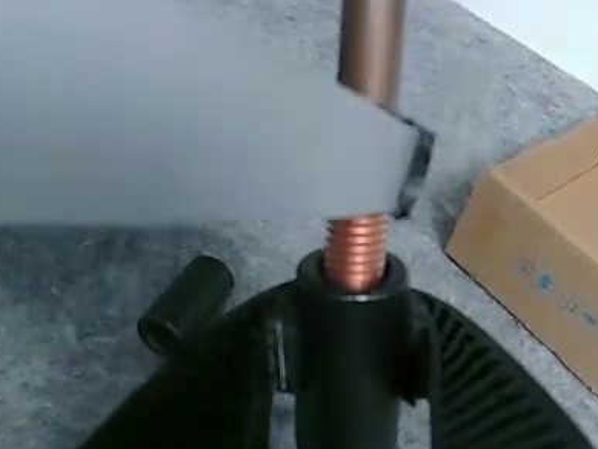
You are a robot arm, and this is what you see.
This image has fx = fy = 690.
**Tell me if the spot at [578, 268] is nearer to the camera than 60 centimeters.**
Yes.

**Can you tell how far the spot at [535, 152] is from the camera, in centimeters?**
29.7 centimeters.

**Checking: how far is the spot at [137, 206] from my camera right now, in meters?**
Approximately 0.063 meters.

